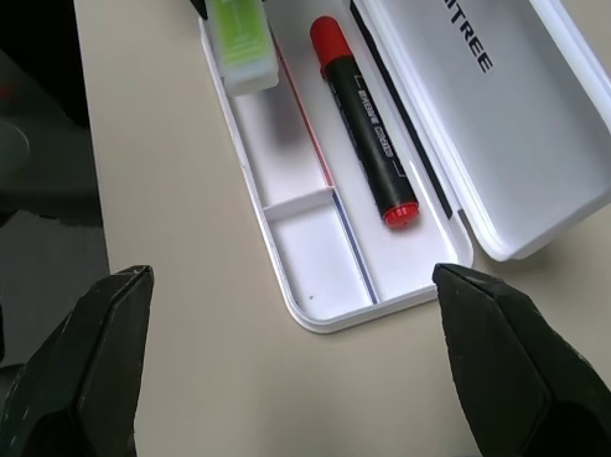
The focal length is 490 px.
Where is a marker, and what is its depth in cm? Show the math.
Location: (394, 196)
Edge pixels: (348, 127), (378, 114)
Span in the image = √((378 - 348)² + (127 - 114)²) = 33 px
Real span ≈ 1.6 cm
Depth = focal length · real span / span in the image = 490 · 1.6 / 33 = 23.8 cm
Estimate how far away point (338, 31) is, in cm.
26.5
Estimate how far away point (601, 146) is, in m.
0.146
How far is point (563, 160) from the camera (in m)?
0.164
